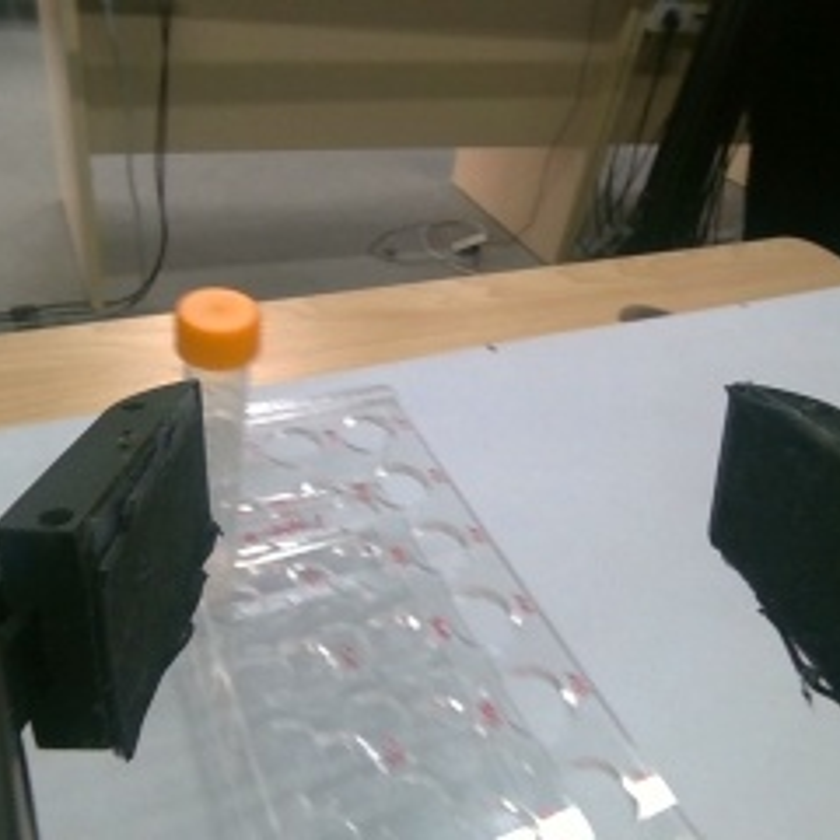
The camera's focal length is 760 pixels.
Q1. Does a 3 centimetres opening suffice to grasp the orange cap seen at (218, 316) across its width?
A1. Yes.

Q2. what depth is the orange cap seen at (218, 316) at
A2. 18.2 centimetres.

